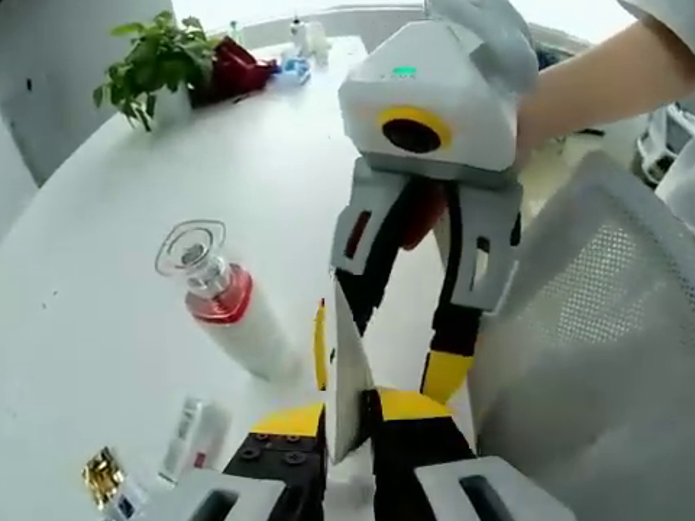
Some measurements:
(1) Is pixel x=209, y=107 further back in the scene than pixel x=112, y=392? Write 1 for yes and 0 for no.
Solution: 1
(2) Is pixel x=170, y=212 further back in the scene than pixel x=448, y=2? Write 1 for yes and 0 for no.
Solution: 1
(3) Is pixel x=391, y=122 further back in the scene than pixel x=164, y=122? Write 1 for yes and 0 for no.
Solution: 0
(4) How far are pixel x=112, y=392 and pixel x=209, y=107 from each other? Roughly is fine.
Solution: 789 millimetres
